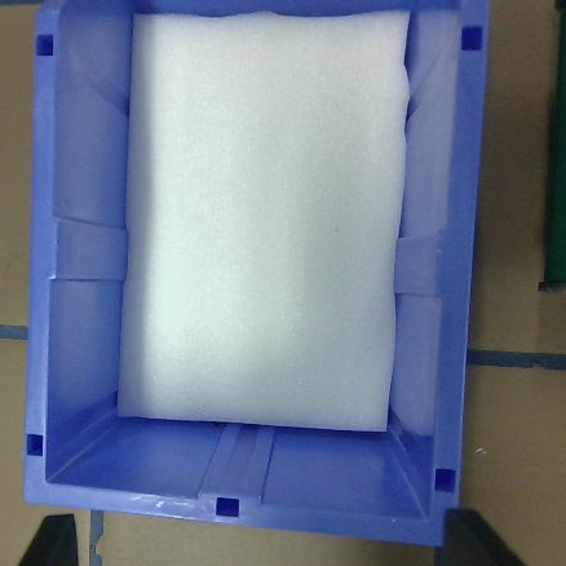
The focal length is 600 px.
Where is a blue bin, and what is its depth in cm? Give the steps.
Pixel: (367, 485)
Edge pixels: (33, 252), (469, 273)
Span in pixels = √((469 − 33)² + (273 − 252)²) = 437 px
Actual span ≈ 19.9 cm
Depth = focal length × actual span / span in pixels = 600 × 19.9 / 437 = 27.3 cm
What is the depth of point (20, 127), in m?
0.429
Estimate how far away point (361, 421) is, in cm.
37.1
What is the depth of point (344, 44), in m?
0.362
